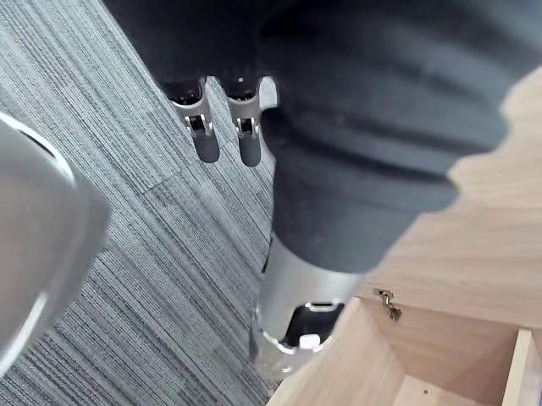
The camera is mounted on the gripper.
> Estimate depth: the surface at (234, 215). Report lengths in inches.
It's 26.0in away.
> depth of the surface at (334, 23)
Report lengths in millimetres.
Its depth is about 38mm.
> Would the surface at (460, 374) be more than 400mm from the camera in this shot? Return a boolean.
true
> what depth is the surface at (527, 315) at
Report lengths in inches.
The depth is 18.3in.
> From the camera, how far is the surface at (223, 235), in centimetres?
It's about 63.7cm away.
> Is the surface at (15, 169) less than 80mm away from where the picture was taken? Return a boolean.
false
